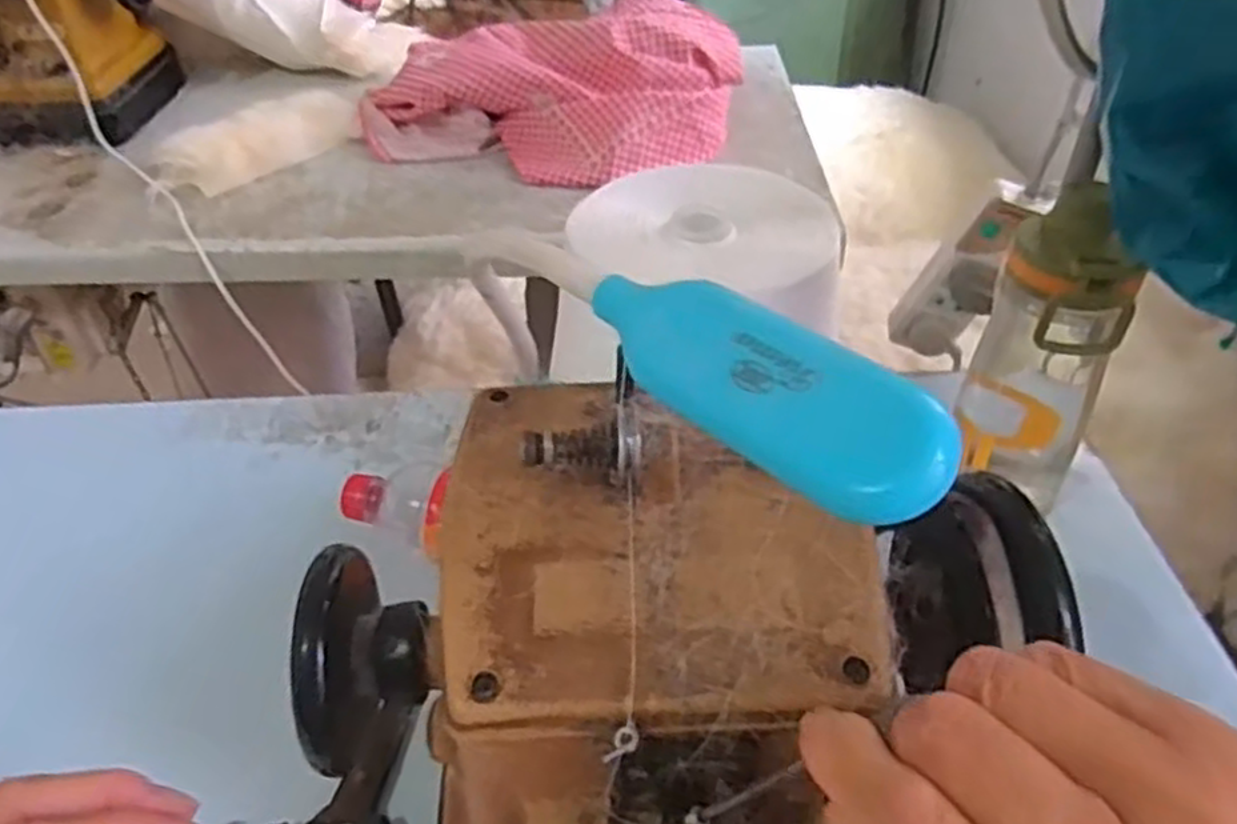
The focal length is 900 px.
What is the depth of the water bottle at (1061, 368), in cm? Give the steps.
Edge pixels: (1101, 182), (982, 471)
Physical size ≈ 18.1 cm
Size in the image = √((1101 − 982)² + (471 − 182)²) = 313 px
Depth = focal length × physical size / size in the image = 900 × 18.1 / 313 = 52.0 cm
